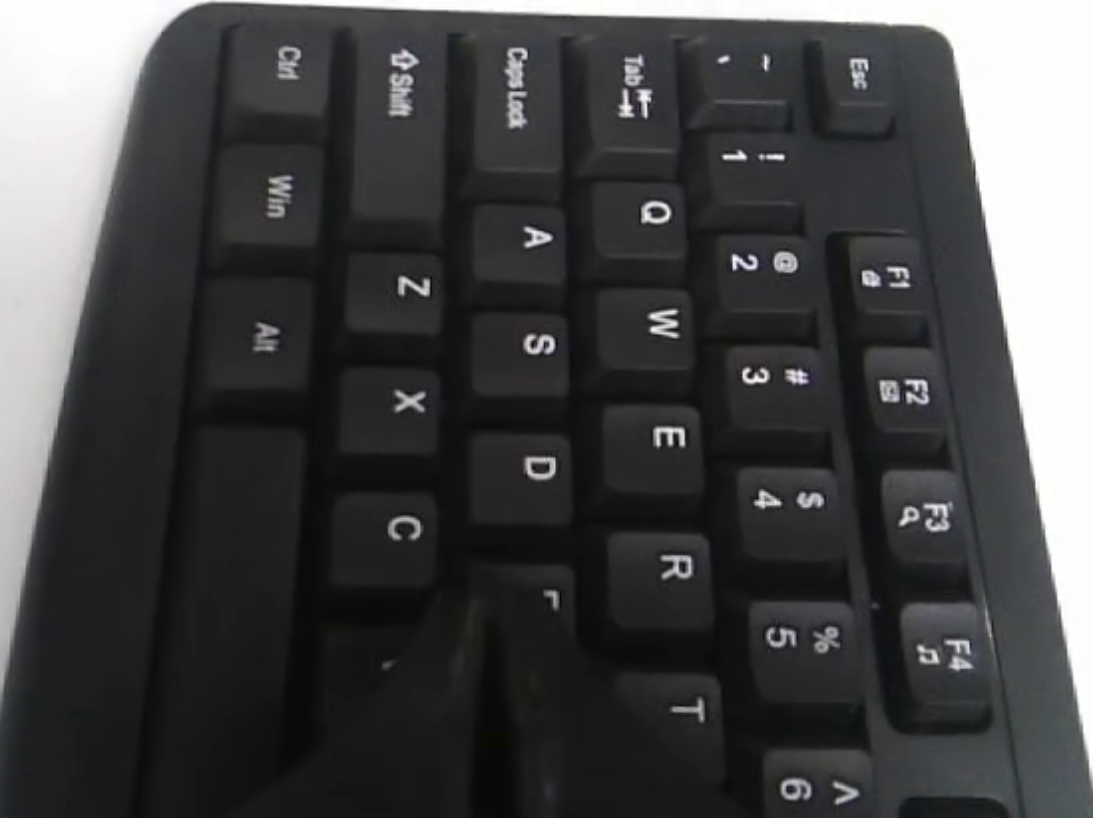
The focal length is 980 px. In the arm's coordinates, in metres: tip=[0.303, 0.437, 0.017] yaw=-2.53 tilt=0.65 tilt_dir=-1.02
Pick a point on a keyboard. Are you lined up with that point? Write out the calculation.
Keyboard: pixel (540, 359)
Where the gripper would land if lowered vertically: (485, 716)
Error right in the image ~ 0.008 m
Error up in the image ~ 0.051 m
Image right, in the arm's axes = (cos(yaw), sin(yaw)) = (cos(-2.53), sin(-2.53)) = (-0.819, -0.574)
Image up, in the arm's axes = (-sin(yaw), cos(yaw)) = (0.574, -0.819)
Move = error right * image right + error up * image up = 0.008 * (-0.819, -0.574) + 0.051 * (0.574, -0.819) = (0.023, -0.046) m
New position = tip + move = (0.303, 0.437) + (0.023, -0.046) = (0.326, 0.391) m
Distance to move = sqrt(0.023**2 + (-0.046)**2) = 0.051 m
Lined up (within 0.02 m)? 0.051 >= 0.02, so no
